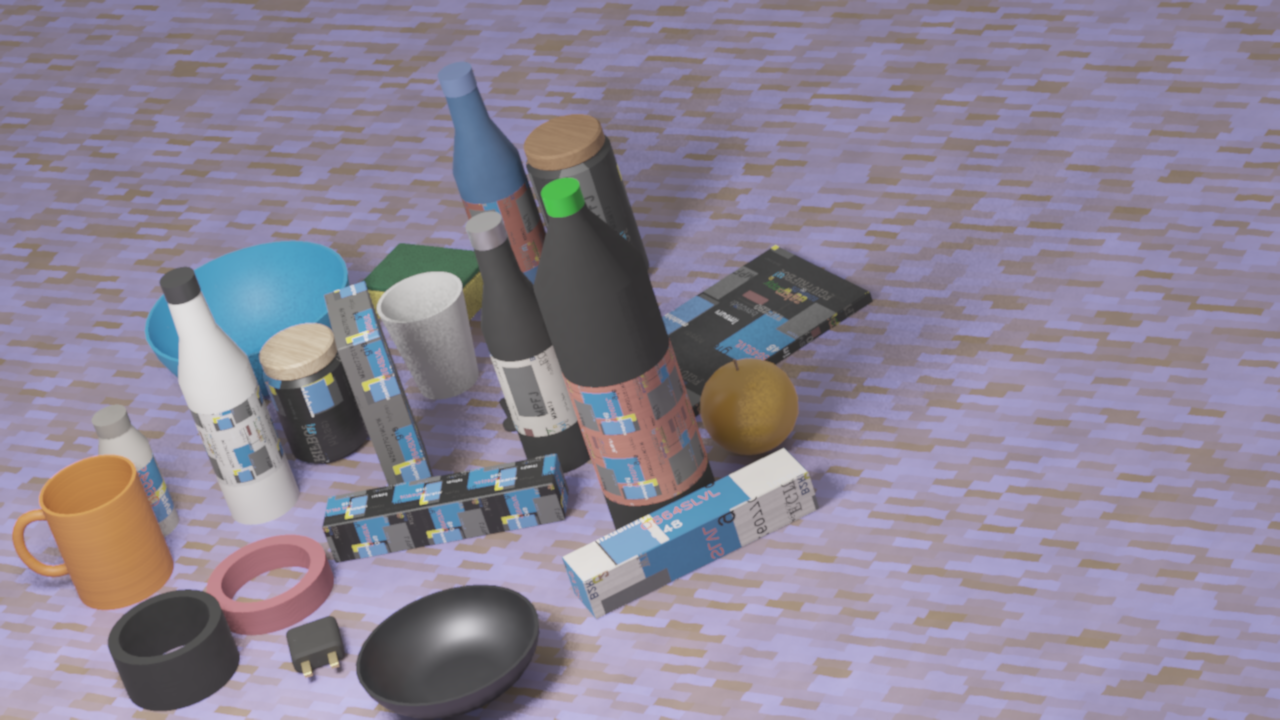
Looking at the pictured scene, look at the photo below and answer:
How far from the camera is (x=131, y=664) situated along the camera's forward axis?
135.69 inches

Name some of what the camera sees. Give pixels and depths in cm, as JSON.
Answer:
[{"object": "box", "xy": [690, 533], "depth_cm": 341.1}]

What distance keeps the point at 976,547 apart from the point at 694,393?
1.178 ft

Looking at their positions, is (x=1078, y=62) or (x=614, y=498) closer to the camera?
(x=614, y=498)

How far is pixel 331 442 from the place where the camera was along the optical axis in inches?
145.03

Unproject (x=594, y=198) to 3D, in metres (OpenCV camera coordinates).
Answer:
(-0.039, -0.138, 3.738)

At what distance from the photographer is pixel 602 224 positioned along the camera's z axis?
3.359 meters

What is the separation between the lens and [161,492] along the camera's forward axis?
12.020ft

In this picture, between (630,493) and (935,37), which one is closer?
(630,493)

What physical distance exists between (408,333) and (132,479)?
0.274 meters

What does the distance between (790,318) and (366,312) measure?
1.214ft

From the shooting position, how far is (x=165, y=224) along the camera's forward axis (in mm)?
4124

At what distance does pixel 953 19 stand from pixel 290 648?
3.193ft

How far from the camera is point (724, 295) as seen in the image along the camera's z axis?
3732mm

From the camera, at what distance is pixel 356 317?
354.3 centimetres

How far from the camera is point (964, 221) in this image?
12.288 ft

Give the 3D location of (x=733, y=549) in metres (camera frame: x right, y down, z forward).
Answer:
(0.073, 0.148, 3.434)

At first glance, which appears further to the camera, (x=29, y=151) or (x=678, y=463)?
(x=29, y=151)
